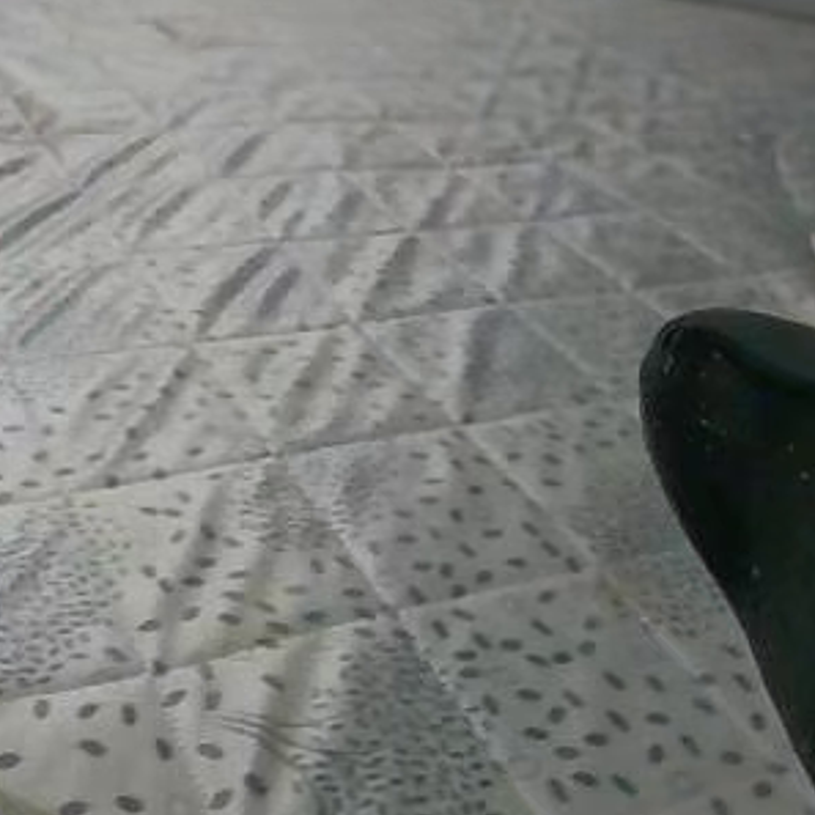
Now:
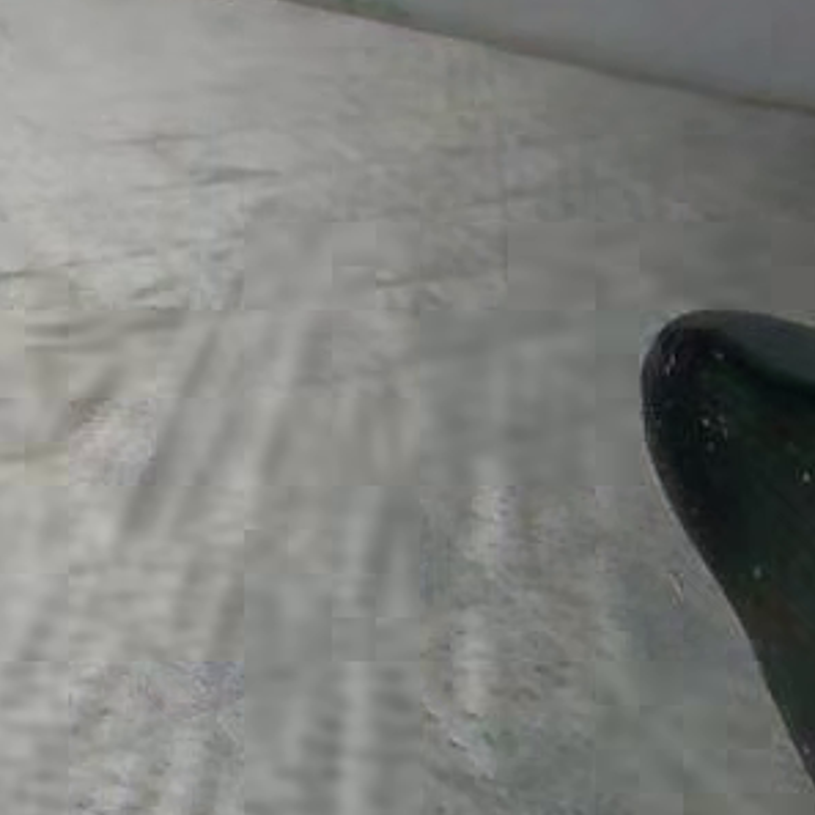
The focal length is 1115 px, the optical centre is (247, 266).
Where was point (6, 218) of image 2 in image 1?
out of view
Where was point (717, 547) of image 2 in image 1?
on the gripper
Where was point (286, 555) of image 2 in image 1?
[139, 278]
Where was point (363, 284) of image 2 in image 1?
[317, 118]
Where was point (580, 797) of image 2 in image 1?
[355, 458]
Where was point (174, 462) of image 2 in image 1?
[63, 214]
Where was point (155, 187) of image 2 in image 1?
[142, 49]
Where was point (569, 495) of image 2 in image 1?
[458, 266]
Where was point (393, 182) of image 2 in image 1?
[387, 58]
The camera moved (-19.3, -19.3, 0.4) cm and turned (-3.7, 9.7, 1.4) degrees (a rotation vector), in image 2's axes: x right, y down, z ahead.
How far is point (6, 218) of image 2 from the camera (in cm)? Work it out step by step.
Match in image 1: out of view, so can't triangulate
Depth ≈ 89.6 cm
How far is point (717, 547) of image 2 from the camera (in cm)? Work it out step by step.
Match in image 1: it moves with the camera, so can't triangulate
Depth ≈ 9.3 cm
